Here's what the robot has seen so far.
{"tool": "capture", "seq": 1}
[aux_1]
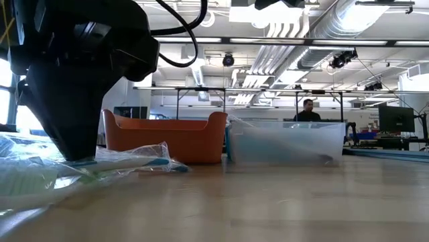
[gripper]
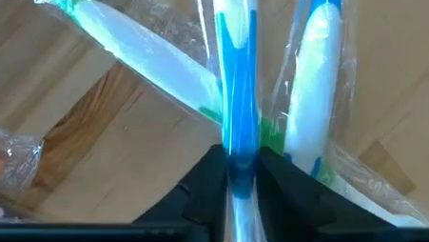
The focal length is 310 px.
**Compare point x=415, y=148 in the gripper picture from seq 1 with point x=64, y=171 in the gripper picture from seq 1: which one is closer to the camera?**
Point x=64, y=171 in the gripper picture from seq 1

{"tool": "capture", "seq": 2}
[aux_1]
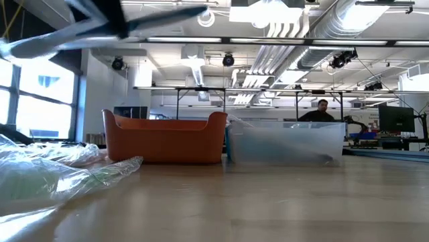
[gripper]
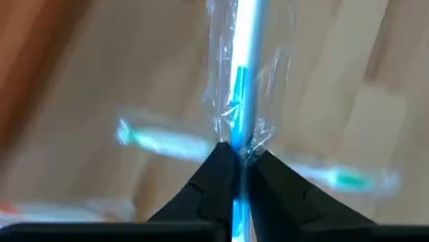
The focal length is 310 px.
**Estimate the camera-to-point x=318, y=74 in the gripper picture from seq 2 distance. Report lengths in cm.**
25 cm

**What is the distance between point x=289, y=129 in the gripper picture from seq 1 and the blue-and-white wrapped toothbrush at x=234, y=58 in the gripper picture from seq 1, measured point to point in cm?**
3 cm

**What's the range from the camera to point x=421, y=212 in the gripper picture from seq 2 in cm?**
25 cm

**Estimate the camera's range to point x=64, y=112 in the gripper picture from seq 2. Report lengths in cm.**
22 cm

